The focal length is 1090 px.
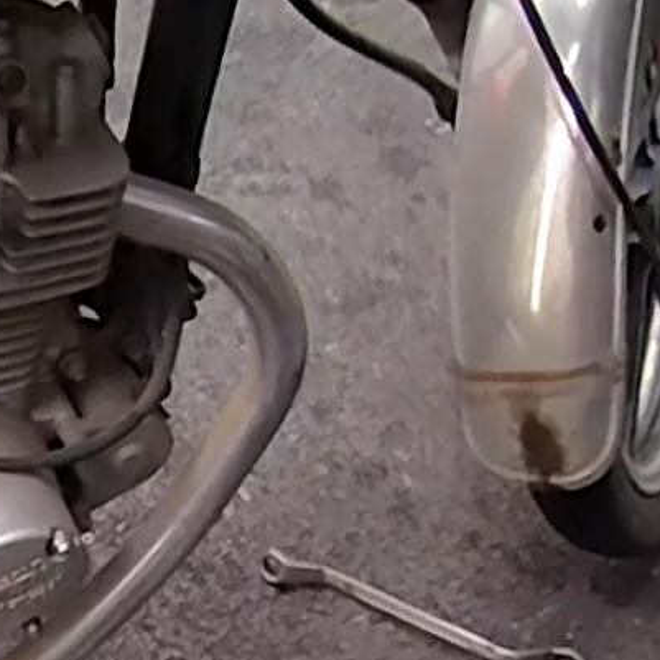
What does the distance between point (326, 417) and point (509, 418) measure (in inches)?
18.04

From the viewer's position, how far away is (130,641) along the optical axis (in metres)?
0.953

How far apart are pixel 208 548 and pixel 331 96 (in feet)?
2.389

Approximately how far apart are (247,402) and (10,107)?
0.218 metres

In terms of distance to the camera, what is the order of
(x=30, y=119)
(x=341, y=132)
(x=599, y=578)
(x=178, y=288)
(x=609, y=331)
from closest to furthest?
(x=30, y=119) → (x=178, y=288) → (x=609, y=331) → (x=599, y=578) → (x=341, y=132)

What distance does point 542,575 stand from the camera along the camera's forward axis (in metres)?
0.988

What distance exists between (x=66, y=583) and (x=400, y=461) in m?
0.587

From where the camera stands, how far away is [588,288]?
0.661 metres

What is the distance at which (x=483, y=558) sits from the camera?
39.83 inches

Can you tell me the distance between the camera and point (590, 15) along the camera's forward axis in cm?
65.9

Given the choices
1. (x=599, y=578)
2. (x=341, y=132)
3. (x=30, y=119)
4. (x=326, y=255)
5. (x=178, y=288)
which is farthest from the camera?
(x=341, y=132)

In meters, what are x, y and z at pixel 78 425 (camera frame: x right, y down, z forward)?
(-0.138, 0.052, 0.587)

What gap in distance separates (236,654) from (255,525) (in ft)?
0.429

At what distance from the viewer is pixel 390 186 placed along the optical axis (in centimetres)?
134.7

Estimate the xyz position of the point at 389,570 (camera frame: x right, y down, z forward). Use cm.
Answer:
(5.5, 22.3, 100.3)

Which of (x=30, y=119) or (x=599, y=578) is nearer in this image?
(x=30, y=119)

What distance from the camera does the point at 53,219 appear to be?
48.2 centimetres

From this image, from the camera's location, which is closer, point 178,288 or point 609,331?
point 178,288

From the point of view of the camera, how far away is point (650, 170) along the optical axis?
886 millimetres

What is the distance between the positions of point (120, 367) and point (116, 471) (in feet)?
0.212

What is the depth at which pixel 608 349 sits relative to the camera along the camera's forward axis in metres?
0.656

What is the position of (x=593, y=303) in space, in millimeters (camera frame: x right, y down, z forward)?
(157, -15, 662)

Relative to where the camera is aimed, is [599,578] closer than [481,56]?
No
